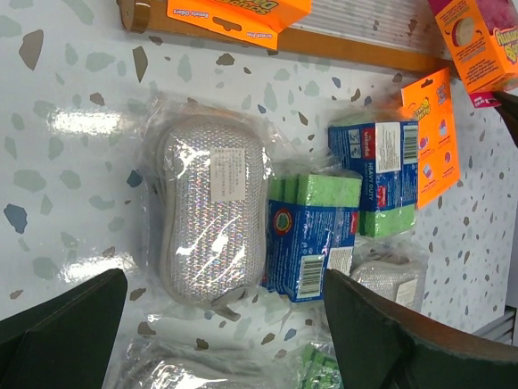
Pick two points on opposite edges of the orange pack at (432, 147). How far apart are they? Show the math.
True span ≈ 14.9 cm
Opposite edges: (425, 79), (438, 196)
Span in pixels = √((438 − 425)² + (196 − 79)²) = 118 px
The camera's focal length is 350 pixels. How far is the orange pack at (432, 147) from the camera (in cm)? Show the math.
Depth = focal length × true span ÷ span in pixels = 350 × 14.9 ÷ 118 = 44.2 cm
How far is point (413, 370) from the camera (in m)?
0.073
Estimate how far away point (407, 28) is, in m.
0.436
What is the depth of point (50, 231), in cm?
25.6
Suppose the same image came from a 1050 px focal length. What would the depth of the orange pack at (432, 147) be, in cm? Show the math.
Depth = focal length × true span ÷ span in pixels = 1050 × 14.9 ÷ 118 = 132.6 cm
